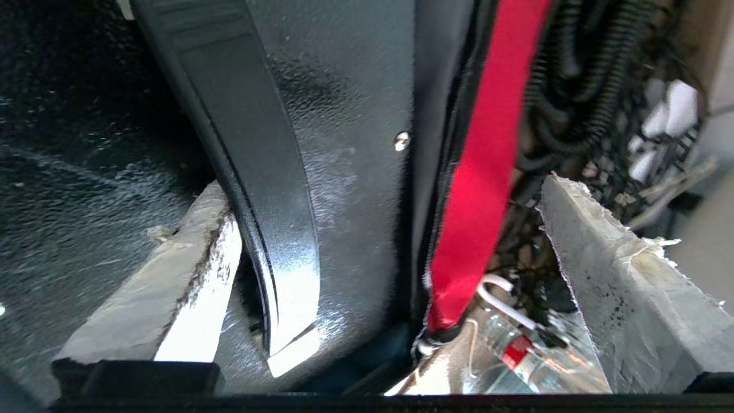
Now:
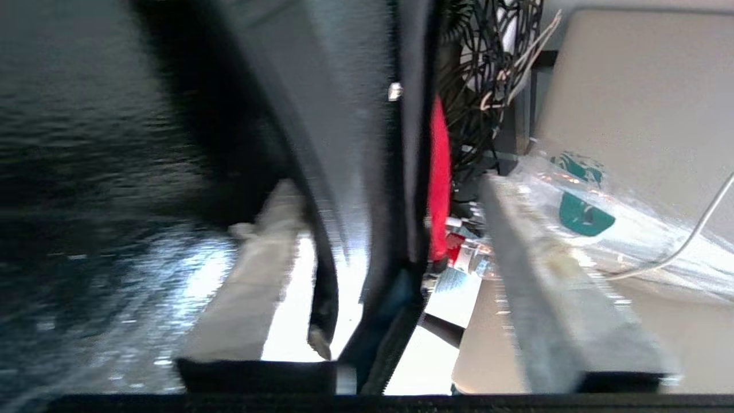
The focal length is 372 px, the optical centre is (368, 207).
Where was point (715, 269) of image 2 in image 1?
out of view
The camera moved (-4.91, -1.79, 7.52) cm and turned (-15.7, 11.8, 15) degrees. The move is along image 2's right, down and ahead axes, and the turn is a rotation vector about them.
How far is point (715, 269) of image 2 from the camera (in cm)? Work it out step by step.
In image 1: out of view, so can't triangulate
Depth by eye ~ 49.3 cm
